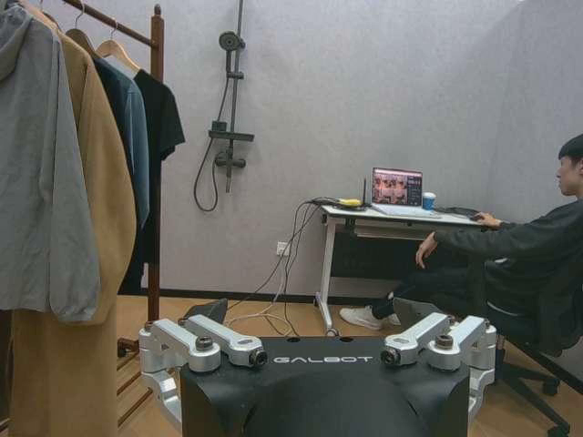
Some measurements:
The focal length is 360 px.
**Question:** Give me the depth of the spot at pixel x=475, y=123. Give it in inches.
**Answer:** 96.5 inches

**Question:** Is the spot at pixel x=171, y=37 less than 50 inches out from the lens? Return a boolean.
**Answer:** False

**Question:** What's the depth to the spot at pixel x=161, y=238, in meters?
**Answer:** 2.356 meters

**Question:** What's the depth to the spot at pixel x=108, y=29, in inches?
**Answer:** 81.6 inches

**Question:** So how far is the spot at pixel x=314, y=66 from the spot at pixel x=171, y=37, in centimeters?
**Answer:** 88.3 centimeters

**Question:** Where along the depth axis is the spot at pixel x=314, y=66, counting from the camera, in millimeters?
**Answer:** 2264 millimeters

